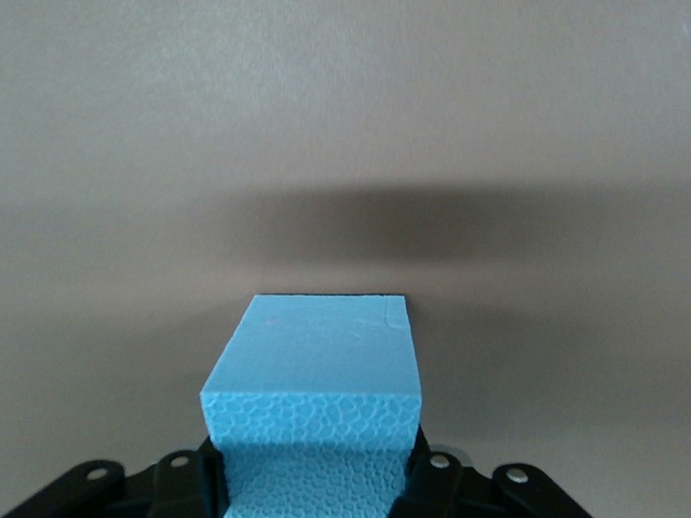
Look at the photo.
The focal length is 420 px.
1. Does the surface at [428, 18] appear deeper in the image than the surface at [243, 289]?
no
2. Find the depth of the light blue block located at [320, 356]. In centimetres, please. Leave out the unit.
12.9
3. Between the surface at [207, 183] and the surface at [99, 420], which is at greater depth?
surface at [99, 420]
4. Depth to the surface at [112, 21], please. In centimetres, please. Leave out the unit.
13.3
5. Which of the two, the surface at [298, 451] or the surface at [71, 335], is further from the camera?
surface at [71, 335]
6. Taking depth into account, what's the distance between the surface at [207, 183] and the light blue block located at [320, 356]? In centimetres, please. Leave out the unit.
7.4
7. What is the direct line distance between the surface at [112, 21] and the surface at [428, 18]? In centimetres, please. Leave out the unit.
10.2
